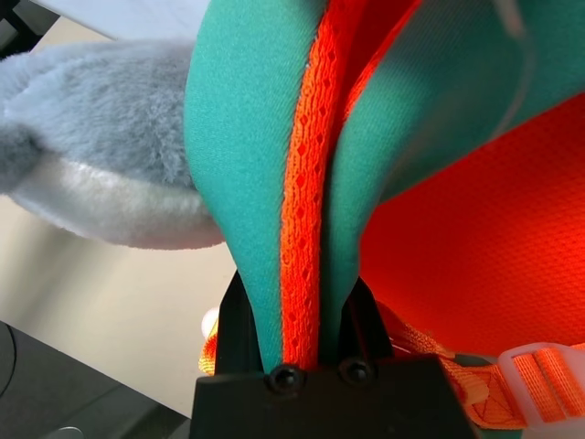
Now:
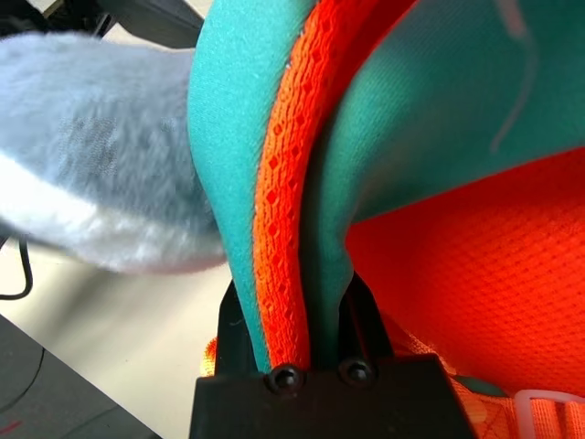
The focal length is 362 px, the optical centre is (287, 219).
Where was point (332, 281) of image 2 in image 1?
moved
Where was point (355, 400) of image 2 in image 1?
on the gripper
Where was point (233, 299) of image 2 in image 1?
on the gripper
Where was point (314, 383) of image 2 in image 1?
on the gripper
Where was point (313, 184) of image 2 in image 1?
moved
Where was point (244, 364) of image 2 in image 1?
on the gripper
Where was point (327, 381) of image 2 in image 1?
on the gripper
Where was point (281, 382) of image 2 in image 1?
on the gripper
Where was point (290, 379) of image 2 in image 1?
on the gripper
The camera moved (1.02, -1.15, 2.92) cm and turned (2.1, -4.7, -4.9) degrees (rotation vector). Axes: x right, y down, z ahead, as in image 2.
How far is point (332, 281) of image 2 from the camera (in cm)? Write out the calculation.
Same point in image 1: it moved, so can't triangulate
Estimated depth ≈ 7.4 cm
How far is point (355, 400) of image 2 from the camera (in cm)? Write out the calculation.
Same point in image 1: it moves with the camera, so can't triangulate
Estimated depth ≈ 6.3 cm
